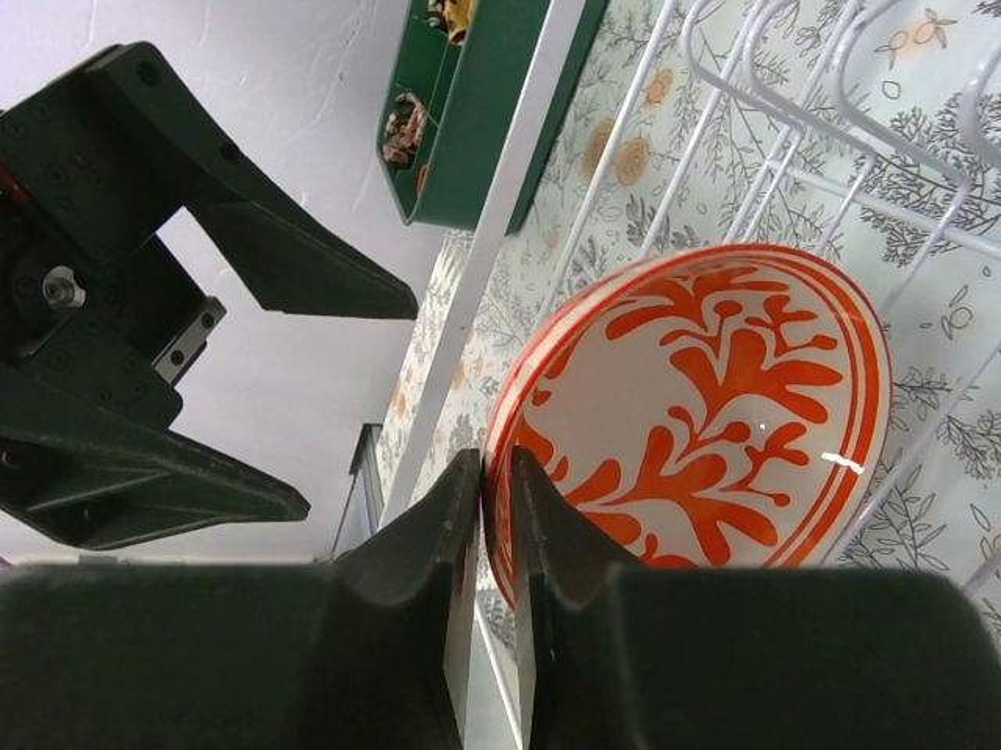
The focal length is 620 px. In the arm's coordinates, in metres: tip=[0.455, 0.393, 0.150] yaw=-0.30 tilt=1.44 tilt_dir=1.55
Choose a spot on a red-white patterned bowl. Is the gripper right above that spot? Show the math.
Red-white patterned bowl: pixel (699, 399)
Going straight down, the gripper lands at: (754, 493)
Error right in the image: about 0.002 m
Error up in the image: about 0.026 m
Image right, in the arm's axes = (cos(yaw), sin(yaw)) = (cos(-0.30), sin(-0.30)) = (0.955, -0.296)
Image up, in the arm's axes = (-sin(yaw), cos(yaw)) = (0.296, 0.955)
Move = error right * image right + error up * image up = 0.002 * (0.955, -0.296) + 0.026 * (0.296, 0.955) = (0.010, 0.024) m
New position = tip + move = (0.455, 0.393) + (0.010, 0.024) = (0.465, 0.417) m
Length of the move = sqrt(0.010^2 + 0.024^2) = 0.026 m
Lined up (within 0.02 m)? 0.026 >= 0.02, so no
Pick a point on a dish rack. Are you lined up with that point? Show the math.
Dish rack: pixel (739, 78)
Going straight down, the gripper lands at: (754, 493)
Error right in the image: about -0.002 m
Error up in the image: about 0.191 m
Image right, in the arm's axes = (cos(yaw), sin(yaw)) = (cos(-0.30), sin(-0.30)) = (0.955, -0.296)
Image up, in the arm's axes = (-sin(yaw), cos(yaw)) = (0.296, 0.955)
Move = error right * image right + error up * image up = -0.002 * (0.955, -0.296) + 0.191 * (0.296, 0.955) = (0.055, 0.183) m
New position = tip + move = (0.455, 0.393) + (0.055, 0.183) = (0.510, 0.576) m
Length of the move = sqrt(0.055^2 + 0.183^2) = 0.191 m
Lined up (within 0.02 m)? 0.191 >= 0.02, so no
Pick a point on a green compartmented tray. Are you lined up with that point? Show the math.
Green compartmented tray: pixel (466, 85)
Going straight down, the gripper lands at: (754, 493)
Error right in the image: about -0.135 m
Error up in the image: about 0.280 m
Image right, in the arm's axes = (cos(yaw), sin(yaw)) = (cos(-0.30), sin(-0.30)) = (0.955, -0.296)
Image up, in the arm's axes = (-sin(yaw), cos(yaw)) = (0.296, 0.955)
Move = error right * image right + error up * image up = -0.135 * (0.955, -0.296) + 0.280 * (0.296, 0.955) = (-0.046, 0.307) m
New position = tip + move = (0.455, 0.393) + (-0.046, 0.307) = (0.409, 0.700) m
Length of the move = sqrt((-0.046)^2 + 0.307^2) = 0.310 m
Lined up (within 0.02 m)? 0.310 >= 0.02, so no
